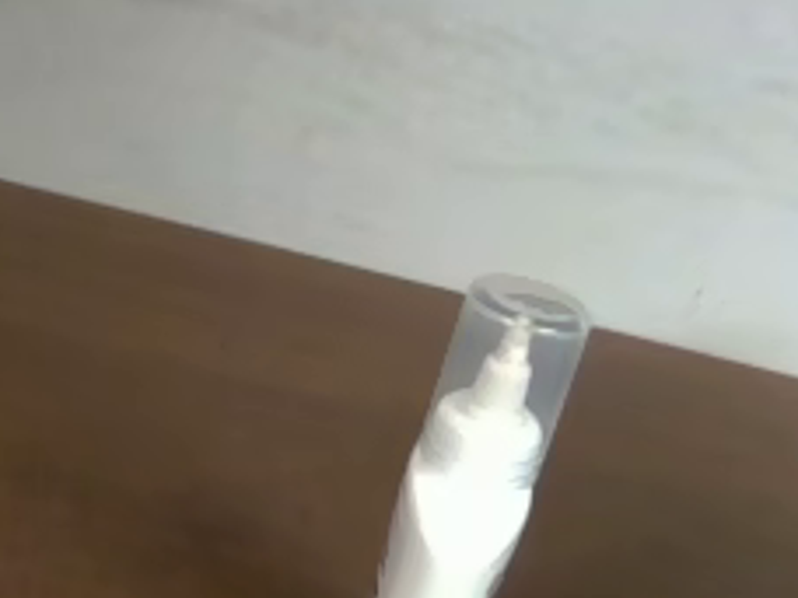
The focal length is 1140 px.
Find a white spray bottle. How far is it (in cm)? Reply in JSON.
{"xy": [523, 326], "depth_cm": 25.6}
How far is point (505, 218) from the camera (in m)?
0.61
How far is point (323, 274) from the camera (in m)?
0.62
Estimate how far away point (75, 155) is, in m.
0.63
